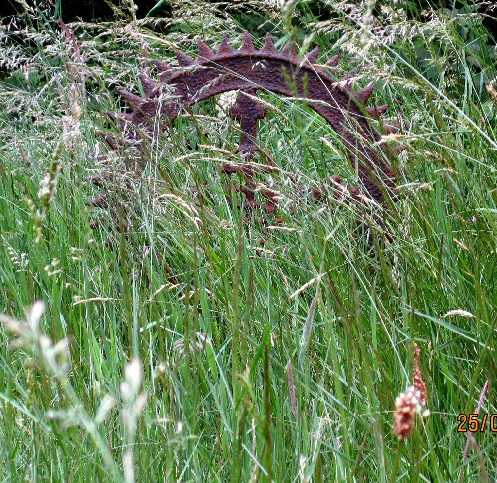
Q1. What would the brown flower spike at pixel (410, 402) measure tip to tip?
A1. Approximately 7.9 cm

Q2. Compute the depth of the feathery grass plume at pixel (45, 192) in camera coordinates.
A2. Approximately 84.6 cm

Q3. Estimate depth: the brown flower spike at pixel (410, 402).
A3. Approximately 74.9 cm

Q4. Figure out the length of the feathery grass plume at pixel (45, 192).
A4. Approximately 9.8 cm

